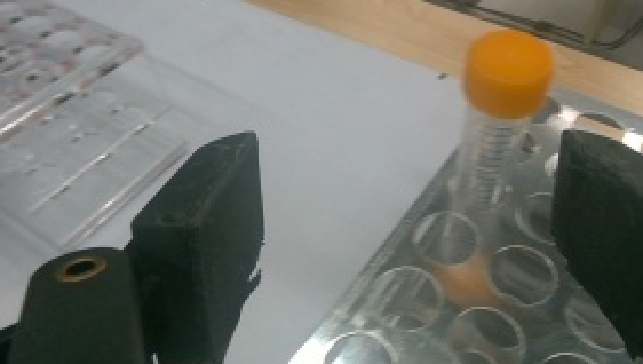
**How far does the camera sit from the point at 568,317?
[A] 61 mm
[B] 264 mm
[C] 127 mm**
[C]

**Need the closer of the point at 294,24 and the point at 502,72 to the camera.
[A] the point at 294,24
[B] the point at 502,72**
[B]

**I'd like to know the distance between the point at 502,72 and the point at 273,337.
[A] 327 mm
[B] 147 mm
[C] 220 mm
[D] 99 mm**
[B]

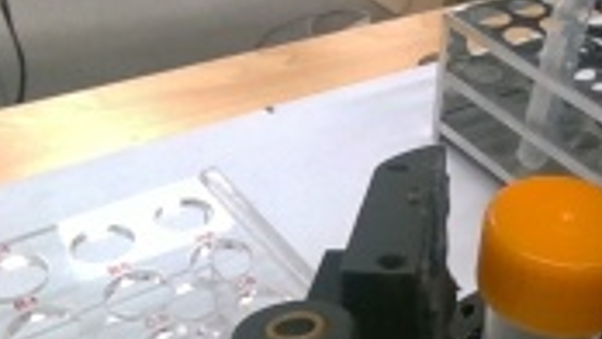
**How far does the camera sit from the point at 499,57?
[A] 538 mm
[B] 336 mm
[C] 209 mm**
[B]

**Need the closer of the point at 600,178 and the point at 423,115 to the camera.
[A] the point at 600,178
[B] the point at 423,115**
[A]

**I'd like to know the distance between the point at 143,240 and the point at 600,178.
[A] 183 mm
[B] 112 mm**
[A]

